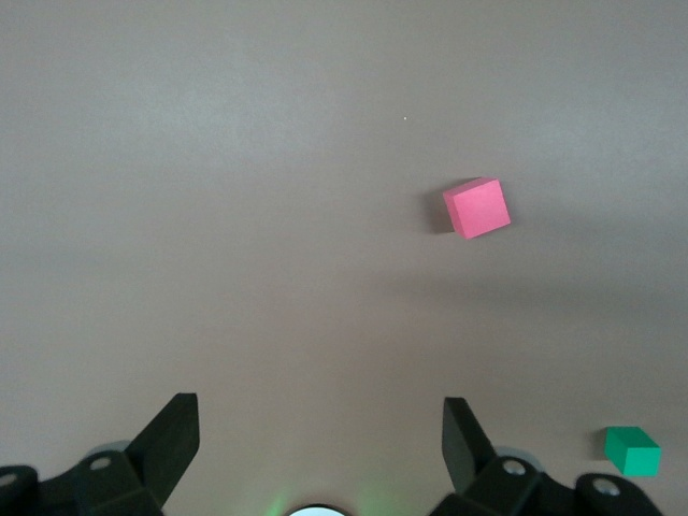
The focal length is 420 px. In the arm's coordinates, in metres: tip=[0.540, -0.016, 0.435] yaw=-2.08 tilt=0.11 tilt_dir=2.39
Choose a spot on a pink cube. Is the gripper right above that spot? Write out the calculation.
Pink cube: at (476, 204)
Where the gripper would land: (348, 245)
Error right in the picture ≈ 0.163 m
Error up in the picture ≈ 0.059 m
Picture right, in the arm's axes = (cos(yaw), sin(yaw)) = (cos(-2.08), sin(-2.08)) = (-0.487, -0.873)
Picture up, in the arm's axes = (-sin(yaw), cos(yaw)) = (0.873, -0.487)
Move = error right × picture right + error up × picture up = 0.163 × (-0.487, -0.873) + 0.059 × (0.873, -0.487) = (-0.028, -0.171) m
Goal = tip + move = (0.540, -0.016) + (-0.028, -0.171) = (0.512, -0.187) m
Distance to move = √((-0.028)² + (-0.171)²) = 0.173 m
Lined up (within 0.02 m)? 0.173 ≥ 0.02, so no
